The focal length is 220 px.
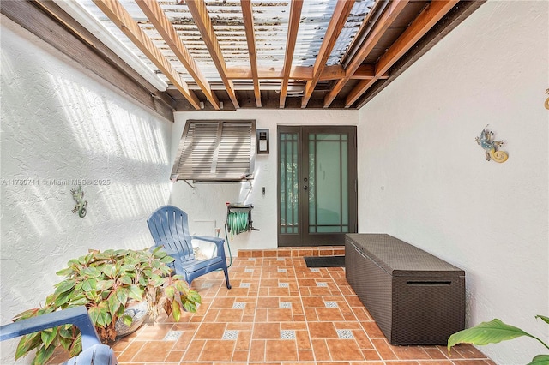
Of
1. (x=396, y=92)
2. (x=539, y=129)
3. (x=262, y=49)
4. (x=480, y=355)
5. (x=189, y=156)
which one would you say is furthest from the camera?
(x=189, y=156)

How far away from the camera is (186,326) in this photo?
2.13m

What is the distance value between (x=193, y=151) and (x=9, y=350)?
278cm

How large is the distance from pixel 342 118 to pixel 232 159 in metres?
2.18

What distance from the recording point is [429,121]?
89.5 inches

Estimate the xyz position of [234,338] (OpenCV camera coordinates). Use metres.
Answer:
(-0.35, 1.37, 1.96)

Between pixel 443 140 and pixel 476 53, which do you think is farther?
pixel 443 140

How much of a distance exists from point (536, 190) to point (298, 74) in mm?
2254

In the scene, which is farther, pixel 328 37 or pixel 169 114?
pixel 169 114

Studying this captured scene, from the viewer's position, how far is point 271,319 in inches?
87.1

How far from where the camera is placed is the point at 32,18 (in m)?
1.58

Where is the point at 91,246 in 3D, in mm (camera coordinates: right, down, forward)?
(-1775, 619, 2158)

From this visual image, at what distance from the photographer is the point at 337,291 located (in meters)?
2.73

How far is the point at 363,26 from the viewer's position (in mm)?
1949

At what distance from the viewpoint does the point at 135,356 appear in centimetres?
177

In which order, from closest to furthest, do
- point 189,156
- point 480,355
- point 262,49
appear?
point 480,355
point 262,49
point 189,156

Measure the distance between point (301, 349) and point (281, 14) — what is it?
2.77m

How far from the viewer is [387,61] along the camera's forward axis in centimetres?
234

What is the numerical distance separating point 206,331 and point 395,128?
315 cm

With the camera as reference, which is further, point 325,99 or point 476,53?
point 325,99

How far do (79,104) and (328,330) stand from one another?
122 inches

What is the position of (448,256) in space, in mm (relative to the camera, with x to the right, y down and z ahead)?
(1560, 666, 2000)

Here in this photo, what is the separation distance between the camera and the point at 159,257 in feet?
7.26
